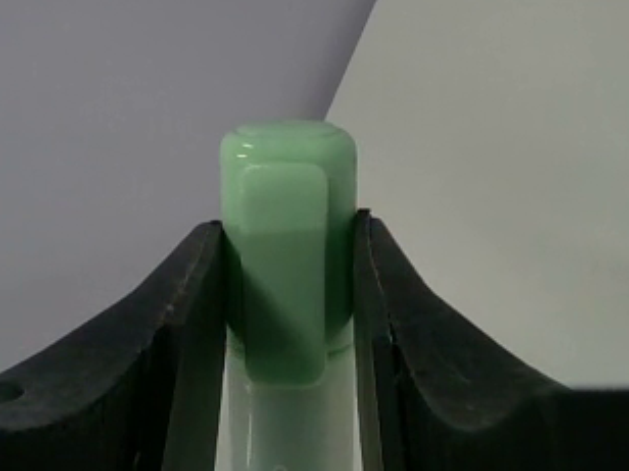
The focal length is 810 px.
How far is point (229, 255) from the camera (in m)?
0.137
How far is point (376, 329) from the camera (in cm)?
9.7
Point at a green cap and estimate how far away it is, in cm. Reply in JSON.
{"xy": [286, 172], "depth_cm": 13.2}
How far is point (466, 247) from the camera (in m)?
0.448
